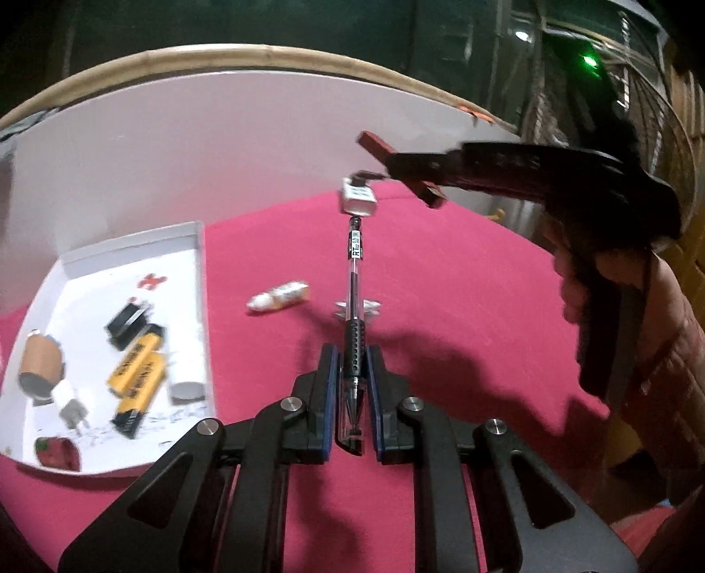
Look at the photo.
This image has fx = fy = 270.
Operator: Okay, pixel 161,97 versus pixel 442,512: which one's closer to the camera?
A) pixel 442,512
B) pixel 161,97
Robot: A
Operator: What's the distance from my viewpoint to pixel 357,438?
A) 20.7 cm
B) 14.1 cm
C) 9.6 cm
Robot: C
Operator: I want to know how far pixel 493,202 is from the camera.
A) 207.5 cm
B) 137.9 cm
Robot: B
